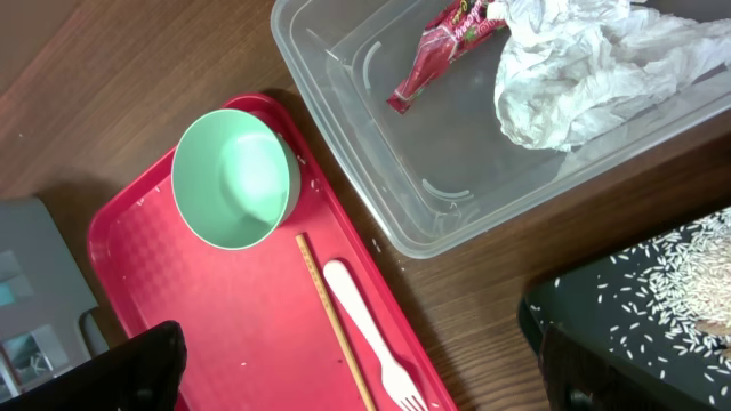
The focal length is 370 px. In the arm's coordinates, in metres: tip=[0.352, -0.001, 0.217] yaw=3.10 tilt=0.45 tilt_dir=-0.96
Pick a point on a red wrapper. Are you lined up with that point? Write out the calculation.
Red wrapper: pixel (463, 26)
Where the gripper would land: (424, 249)
Offset right in the image: about 0.016 m
Offset up in the image: about 0.154 m
Image right, in the arm's axes = (cos(yaw), sin(yaw)) = (cos(3.10), sin(3.10)) = (-0.999, 0.042)
Image up, in the arm's axes = (-sin(yaw), cos(yaw)) = (-0.042, -0.999)
Move = offset right * image right + offset up * image up = 0.016 * (-0.999, 0.042) + 0.154 * (-0.042, -0.999) = (-0.022, -0.153) m
Goal = tip + move = (0.352, -0.001) + (-0.022, -0.153) = (0.330, -0.154) m
Distance to move = sqrt((-0.022)^2 + (-0.153)^2) = 0.155 m
Lined up (within 0.02 m)? 0.155 >= 0.02, so no
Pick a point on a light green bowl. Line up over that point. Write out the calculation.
Light green bowl: pixel (234, 161)
Where the gripper would land: (424, 249)
Offset right in the image: about -0.196 m
Offset up in the image: about 0.056 m
Image right, in the arm's axes = (cos(yaw), sin(yaw)) = (cos(3.10), sin(3.10)) = (-0.999, 0.042)
Image up, in the arm's axes = (-sin(yaw), cos(yaw)) = (-0.042, -0.999)
Move = offset right * image right + offset up * image up = -0.196 * (-0.999, 0.042) + 0.056 * (-0.042, -0.999) = (0.193, -0.064) m
Goal = tip + move = (0.352, -0.001) + (0.193, -0.064) = (0.545, -0.065) m
Distance to move = sqrt(0.193^2 + (-0.064)^2) = 0.203 m
Already lined up (within 0.02 m)? 0.203 >= 0.02, so no
